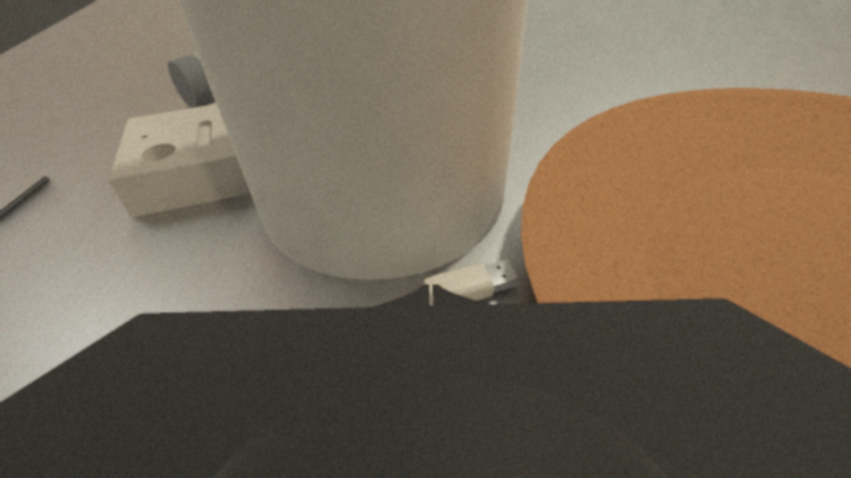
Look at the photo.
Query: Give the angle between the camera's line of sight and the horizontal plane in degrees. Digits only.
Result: 43
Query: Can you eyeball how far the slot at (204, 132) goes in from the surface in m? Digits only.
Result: 0.003
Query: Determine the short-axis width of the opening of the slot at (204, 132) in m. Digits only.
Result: 0.008
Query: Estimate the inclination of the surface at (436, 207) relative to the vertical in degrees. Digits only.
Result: 1
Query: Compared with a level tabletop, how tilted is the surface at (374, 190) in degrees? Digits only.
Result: 89
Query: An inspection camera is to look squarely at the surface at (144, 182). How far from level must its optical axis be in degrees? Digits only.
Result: 0
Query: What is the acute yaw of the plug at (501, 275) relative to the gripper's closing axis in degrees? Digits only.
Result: 17
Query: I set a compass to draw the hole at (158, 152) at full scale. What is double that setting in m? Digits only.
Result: 0.017
